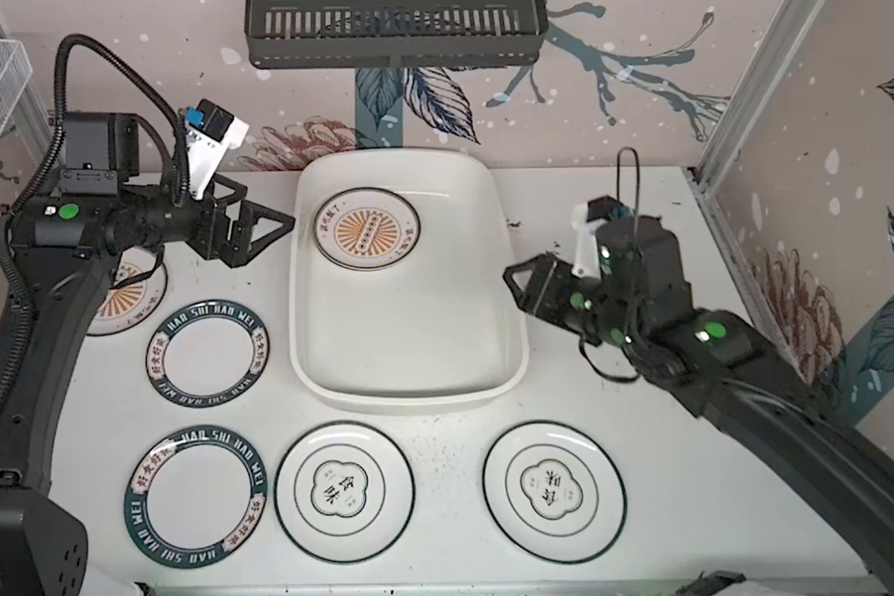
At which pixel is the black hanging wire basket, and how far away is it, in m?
(298, 19), 0.956 m
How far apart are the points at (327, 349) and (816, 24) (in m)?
0.86
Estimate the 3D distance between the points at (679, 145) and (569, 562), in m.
0.77
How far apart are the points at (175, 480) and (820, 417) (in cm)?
71.9
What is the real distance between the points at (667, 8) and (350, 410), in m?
0.77
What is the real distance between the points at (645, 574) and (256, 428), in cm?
51.5
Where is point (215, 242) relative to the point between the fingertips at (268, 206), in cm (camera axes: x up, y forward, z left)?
-4.0, -8.9, 4.1
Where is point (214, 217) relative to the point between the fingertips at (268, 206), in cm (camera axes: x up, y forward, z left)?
-1.5, -10.2, 3.9
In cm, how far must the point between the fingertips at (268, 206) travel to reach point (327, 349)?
32.1
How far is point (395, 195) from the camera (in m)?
1.19
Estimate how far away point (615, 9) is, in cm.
102.4
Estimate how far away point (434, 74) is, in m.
1.13
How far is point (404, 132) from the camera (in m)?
1.21
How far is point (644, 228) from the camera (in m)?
0.60
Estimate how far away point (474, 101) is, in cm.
116.7
